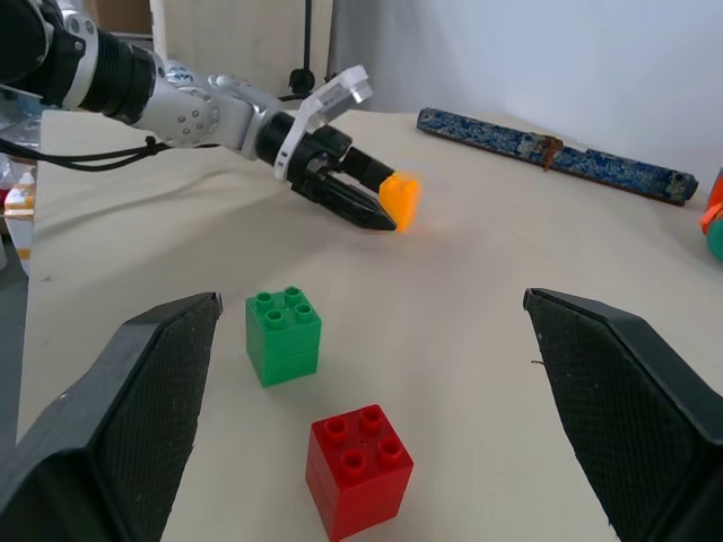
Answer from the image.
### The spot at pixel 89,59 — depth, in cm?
The camera is 29.6 cm from the spot at pixel 89,59.

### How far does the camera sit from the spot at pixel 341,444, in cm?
17.3 cm from the camera.

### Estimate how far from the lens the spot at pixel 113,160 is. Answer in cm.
I'd estimate 44.6 cm.

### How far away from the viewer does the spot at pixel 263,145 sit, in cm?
The depth is 39.9 cm.

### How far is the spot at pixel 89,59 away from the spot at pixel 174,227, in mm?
Just about 129 mm.

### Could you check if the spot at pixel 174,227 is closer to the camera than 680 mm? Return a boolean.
True

